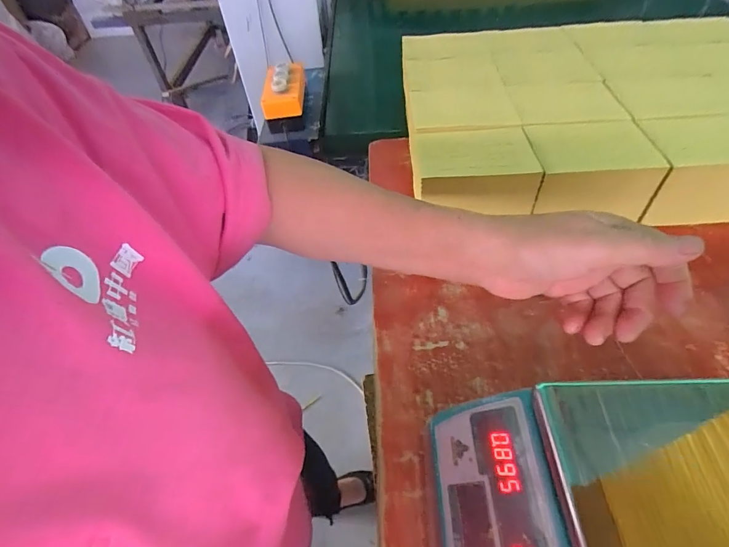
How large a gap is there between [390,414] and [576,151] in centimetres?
44.7

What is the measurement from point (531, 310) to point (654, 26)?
2.288ft

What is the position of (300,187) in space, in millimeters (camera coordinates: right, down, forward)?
(-56, -75, 342)

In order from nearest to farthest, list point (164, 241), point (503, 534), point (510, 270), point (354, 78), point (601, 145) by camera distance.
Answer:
point (164, 241) < point (510, 270) < point (503, 534) < point (601, 145) < point (354, 78)

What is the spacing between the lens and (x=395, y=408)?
1.438 ft

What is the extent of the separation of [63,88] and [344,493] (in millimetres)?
1145

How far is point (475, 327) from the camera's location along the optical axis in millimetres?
502

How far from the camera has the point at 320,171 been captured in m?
0.34

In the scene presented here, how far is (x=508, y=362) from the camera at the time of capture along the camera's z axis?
46.5 cm

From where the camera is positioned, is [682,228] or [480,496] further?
[682,228]

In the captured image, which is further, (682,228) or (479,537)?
(682,228)

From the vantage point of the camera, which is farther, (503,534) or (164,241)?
(503,534)

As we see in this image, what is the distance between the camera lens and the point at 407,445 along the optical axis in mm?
413

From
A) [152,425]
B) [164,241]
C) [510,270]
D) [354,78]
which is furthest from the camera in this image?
[354,78]

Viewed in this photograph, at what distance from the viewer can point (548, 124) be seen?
0.59 meters

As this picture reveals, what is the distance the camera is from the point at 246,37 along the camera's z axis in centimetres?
110.8

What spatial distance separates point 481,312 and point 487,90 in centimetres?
40.4

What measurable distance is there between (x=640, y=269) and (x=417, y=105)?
50.2cm

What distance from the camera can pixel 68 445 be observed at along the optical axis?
0.490ft

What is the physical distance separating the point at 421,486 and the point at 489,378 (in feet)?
0.47

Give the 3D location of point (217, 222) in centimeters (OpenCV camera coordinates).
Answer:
(-10.7, -3.7, 28.4)

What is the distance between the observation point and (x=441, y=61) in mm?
725

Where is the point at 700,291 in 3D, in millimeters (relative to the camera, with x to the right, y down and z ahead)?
(439, 24, 511)
